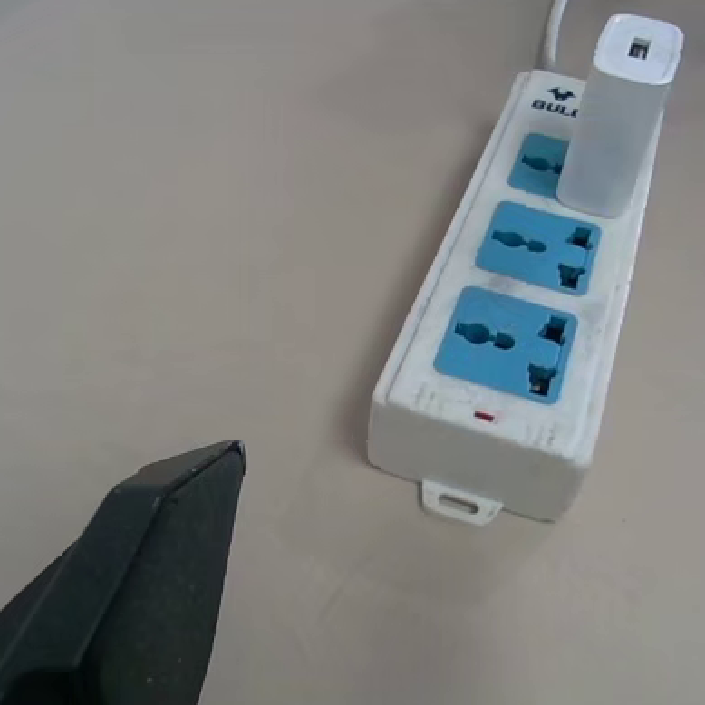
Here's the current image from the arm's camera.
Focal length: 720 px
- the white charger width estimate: 23 millimeters.
